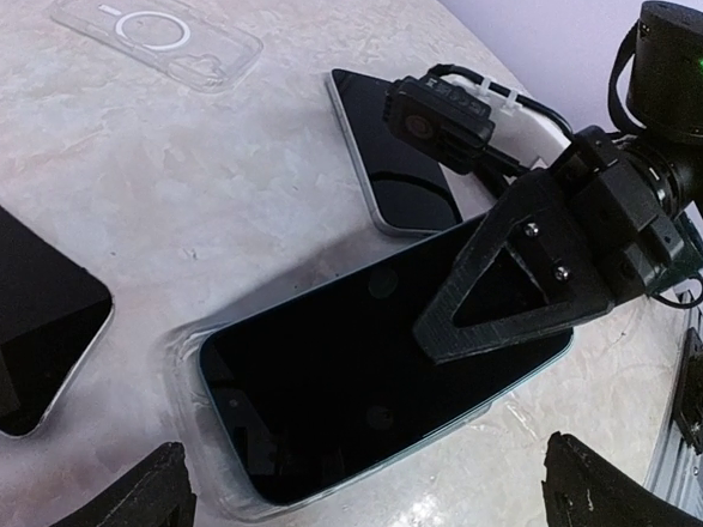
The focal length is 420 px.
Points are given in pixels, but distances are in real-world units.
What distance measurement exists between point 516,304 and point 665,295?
43.2 cm

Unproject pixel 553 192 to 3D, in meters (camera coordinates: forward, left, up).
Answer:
(0.159, -0.083, 0.029)

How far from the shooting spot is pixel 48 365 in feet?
0.390

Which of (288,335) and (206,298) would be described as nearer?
(288,335)

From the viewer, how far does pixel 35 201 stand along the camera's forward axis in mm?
152

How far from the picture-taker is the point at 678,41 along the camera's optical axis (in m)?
0.127

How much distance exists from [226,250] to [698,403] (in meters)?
0.473

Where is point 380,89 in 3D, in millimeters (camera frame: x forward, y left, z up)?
(310, -22, 136)

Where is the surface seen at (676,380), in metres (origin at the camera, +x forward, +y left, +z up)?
(0.356, -0.354, -0.130)

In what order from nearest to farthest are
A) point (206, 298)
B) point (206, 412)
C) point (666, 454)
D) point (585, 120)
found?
1. point (206, 412)
2. point (206, 298)
3. point (666, 454)
4. point (585, 120)

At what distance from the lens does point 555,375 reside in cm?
25.8

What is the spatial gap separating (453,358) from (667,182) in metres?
0.144

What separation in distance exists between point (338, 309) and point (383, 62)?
293 millimetres

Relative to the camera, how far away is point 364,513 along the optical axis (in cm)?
15.6

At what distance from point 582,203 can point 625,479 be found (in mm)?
113

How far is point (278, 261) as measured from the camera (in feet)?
0.661

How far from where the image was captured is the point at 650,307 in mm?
401

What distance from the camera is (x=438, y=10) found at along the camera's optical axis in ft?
1.856

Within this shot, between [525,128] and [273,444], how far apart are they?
17.3 cm

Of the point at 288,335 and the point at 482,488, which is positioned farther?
the point at 482,488

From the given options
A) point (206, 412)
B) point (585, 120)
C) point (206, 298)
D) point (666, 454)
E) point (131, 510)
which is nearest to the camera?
point (131, 510)

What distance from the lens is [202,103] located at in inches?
9.07

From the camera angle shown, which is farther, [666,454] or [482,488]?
[666,454]
